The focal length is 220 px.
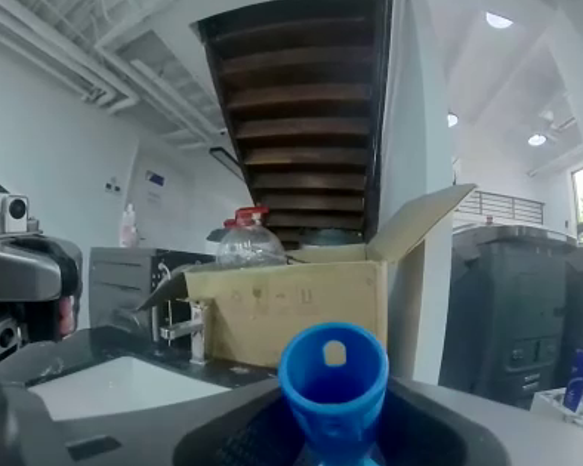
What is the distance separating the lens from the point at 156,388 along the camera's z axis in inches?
15.27

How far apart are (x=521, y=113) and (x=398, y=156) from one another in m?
5.036

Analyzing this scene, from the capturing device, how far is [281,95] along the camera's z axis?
1704 millimetres

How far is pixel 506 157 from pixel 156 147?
784.0 cm

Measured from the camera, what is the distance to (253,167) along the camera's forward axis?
2278 mm

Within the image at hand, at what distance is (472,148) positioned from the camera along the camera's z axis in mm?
4761

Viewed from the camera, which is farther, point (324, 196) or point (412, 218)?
point (324, 196)

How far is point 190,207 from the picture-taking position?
3.366 metres

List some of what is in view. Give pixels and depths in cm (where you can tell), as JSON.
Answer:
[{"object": "open cardboard box", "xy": [296, 304], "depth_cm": 49.6}, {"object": "squeegee", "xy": [333, 400]}, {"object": "black bin", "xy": [509, 320], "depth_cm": 53.0}]

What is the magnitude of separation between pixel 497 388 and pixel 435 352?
350 mm

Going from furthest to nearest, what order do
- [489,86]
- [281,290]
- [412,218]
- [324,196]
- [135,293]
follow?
[489,86] → [324,196] → [135,293] → [412,218] → [281,290]

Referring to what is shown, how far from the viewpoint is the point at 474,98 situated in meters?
3.376

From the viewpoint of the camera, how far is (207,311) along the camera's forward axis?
21.80 inches

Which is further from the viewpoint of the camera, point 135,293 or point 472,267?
point 135,293

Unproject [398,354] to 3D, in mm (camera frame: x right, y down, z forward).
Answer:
(409, 476, 722)

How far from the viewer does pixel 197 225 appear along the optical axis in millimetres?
3523

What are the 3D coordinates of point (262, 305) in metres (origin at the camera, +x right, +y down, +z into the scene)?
(-0.073, 0.172, 0.526)

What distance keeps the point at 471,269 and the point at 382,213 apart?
1372mm
